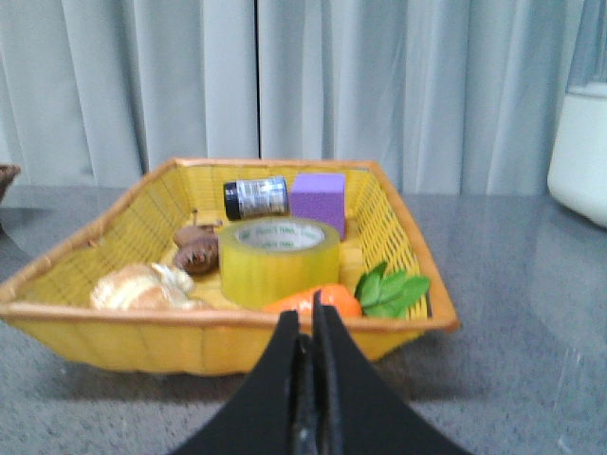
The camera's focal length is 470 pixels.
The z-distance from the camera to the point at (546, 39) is 69.7 centimeters.
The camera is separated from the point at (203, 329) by 28.0 centimeters.
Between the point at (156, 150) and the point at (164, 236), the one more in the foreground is the point at (164, 236).
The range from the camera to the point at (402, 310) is 32.6 centimeters.
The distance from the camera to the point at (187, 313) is 27.3 centimeters.
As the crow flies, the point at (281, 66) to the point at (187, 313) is 53.8 centimeters.
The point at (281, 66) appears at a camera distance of 72.6 centimeters.
